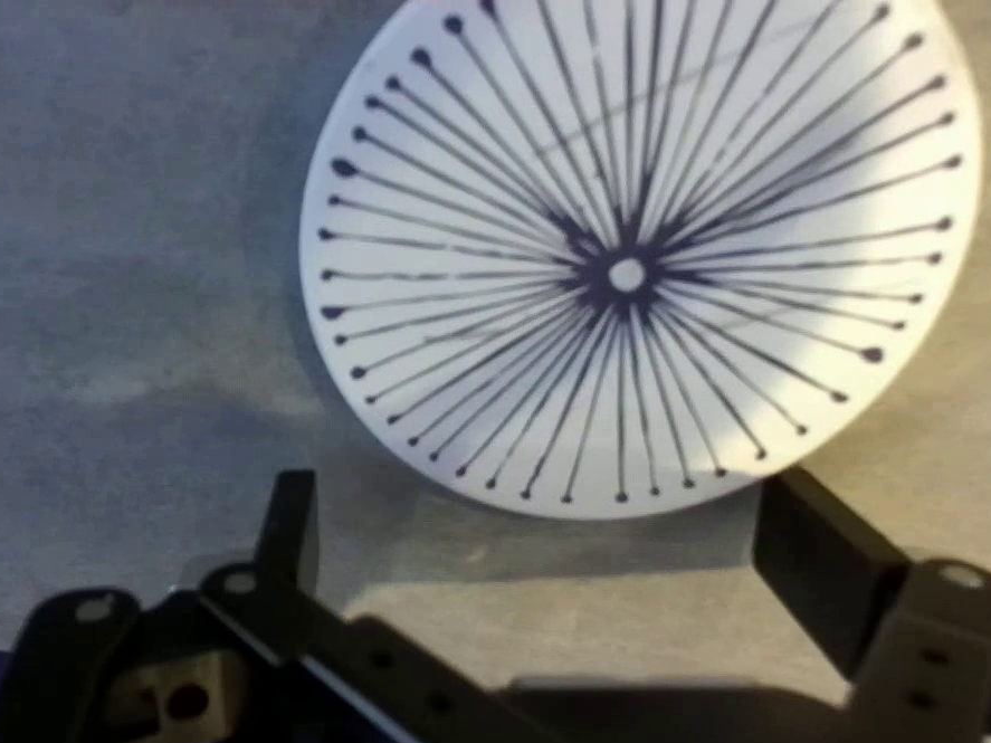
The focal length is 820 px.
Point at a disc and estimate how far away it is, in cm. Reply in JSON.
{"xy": [644, 188], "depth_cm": 12.4}
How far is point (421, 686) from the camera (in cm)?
8.7
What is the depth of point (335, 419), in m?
0.159
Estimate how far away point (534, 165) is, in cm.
12.3
